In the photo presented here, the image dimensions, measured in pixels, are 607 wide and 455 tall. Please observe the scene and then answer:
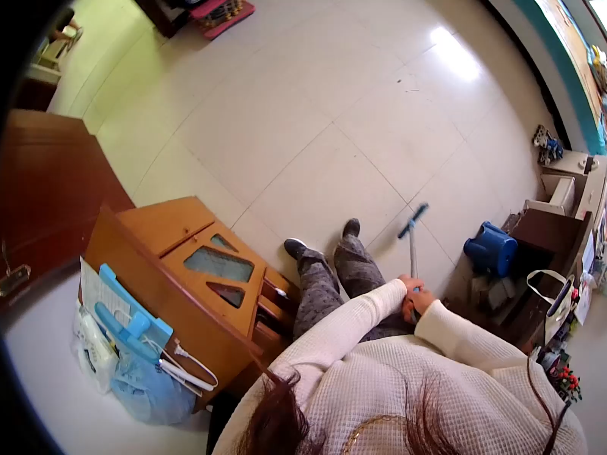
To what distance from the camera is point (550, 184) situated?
48.92 inches

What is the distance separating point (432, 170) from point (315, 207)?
2.303ft

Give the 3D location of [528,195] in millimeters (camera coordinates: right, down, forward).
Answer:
(1863, -296, 1262)

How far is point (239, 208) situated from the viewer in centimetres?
111.5

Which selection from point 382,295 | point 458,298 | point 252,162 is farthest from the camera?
point 458,298

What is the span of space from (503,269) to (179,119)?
2026 millimetres

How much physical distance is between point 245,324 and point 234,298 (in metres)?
0.107

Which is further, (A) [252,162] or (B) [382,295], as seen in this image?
(A) [252,162]

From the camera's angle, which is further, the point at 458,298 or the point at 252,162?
the point at 458,298

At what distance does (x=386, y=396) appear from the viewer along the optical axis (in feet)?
0.597

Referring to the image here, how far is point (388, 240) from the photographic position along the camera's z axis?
1.193 m

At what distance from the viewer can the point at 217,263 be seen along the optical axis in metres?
0.797

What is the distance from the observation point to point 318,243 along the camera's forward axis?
1210 millimetres

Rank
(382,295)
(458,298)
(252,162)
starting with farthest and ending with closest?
(458,298) → (252,162) → (382,295)

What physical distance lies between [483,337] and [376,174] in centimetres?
98.4

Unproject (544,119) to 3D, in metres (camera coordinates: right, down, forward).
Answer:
(2.332, -1.158, 1.168)

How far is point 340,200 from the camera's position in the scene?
115.6 cm

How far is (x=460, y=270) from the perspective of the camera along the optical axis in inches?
52.45

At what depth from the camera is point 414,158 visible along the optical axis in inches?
44.77

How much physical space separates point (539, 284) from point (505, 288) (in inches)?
16.72

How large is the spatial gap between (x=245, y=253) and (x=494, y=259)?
1416 mm

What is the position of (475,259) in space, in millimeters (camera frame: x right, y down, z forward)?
(1090, 209, 1193)
